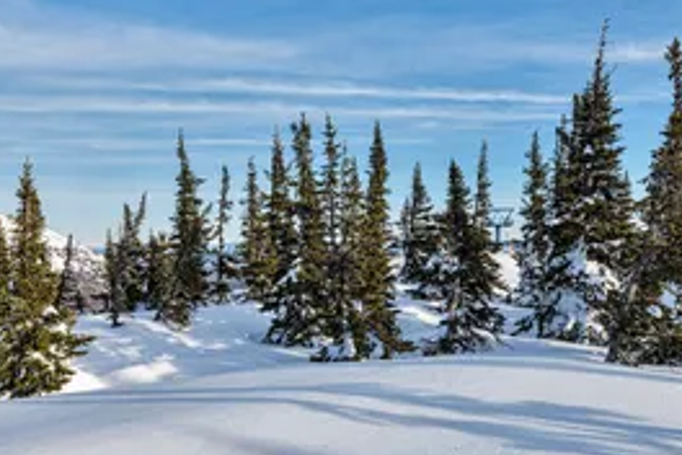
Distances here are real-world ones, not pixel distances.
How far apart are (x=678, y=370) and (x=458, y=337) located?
13.9 m

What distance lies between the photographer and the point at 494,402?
11.0m

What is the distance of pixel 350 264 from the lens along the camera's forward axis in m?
31.3

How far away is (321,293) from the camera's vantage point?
34060mm

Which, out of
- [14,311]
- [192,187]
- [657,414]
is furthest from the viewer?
[192,187]

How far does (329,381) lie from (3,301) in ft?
57.9

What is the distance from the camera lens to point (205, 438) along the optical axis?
27.7 feet

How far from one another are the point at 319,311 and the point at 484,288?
828 centimetres

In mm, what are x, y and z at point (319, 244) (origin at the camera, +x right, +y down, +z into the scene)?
(-1151, 911, 34325)

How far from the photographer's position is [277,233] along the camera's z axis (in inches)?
1787

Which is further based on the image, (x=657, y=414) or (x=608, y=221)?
(x=608, y=221)

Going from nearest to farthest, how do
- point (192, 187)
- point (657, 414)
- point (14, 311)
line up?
point (657, 414) → point (14, 311) → point (192, 187)

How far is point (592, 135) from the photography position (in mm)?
27473

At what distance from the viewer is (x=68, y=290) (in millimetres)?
59433

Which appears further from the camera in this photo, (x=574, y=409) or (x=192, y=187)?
(x=192, y=187)

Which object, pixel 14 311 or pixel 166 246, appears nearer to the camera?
pixel 14 311

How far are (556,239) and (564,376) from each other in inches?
606

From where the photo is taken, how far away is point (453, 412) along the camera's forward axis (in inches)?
406

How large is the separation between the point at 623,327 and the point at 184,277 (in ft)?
114

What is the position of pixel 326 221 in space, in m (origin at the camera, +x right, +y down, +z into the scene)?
(-0.77, -0.25, 34.65)

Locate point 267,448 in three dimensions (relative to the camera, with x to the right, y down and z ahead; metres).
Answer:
(-0.89, 2.66, 8.06)

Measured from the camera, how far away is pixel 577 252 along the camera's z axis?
27.4 meters

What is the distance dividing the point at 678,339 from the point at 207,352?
22561 millimetres
